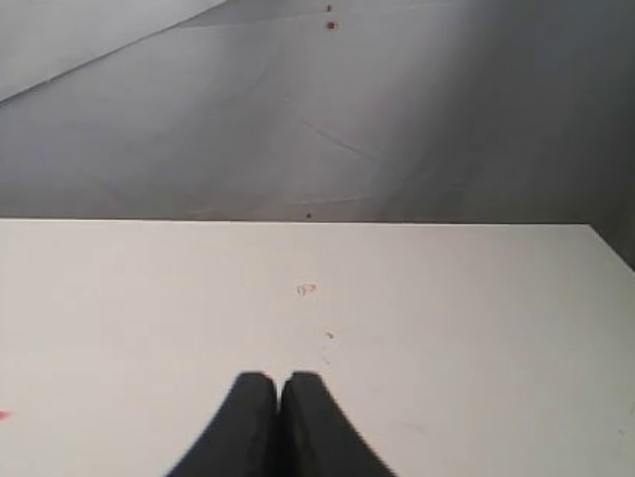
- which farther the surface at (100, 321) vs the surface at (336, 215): surface at (336, 215)
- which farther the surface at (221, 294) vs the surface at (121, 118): surface at (121, 118)
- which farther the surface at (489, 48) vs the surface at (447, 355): surface at (489, 48)
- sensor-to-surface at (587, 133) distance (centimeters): 104
